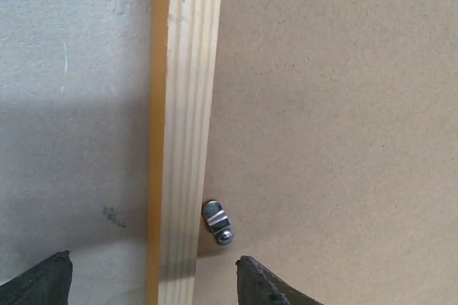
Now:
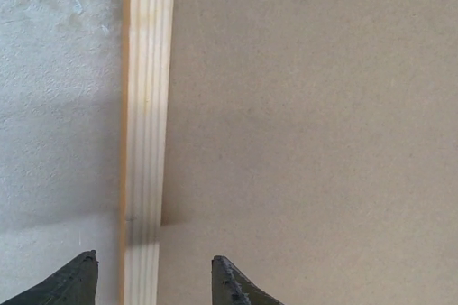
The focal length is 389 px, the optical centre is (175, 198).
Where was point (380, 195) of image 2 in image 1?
out of view
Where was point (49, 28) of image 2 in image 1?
out of view
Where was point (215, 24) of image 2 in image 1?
out of view
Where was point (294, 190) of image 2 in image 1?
[361, 5]
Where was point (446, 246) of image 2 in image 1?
out of view
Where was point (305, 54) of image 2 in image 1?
out of view
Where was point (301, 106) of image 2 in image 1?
out of view
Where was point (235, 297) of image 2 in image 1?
on the gripper
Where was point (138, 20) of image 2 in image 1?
out of view
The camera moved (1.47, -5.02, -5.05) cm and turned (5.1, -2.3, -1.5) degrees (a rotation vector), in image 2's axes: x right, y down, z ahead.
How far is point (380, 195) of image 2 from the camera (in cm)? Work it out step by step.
Match in image 1: out of view, so can't triangulate
Depth ~ 20.4 cm
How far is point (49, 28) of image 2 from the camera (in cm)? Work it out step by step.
Match in image 1: out of view, so can't triangulate
Depth ~ 13.5 cm
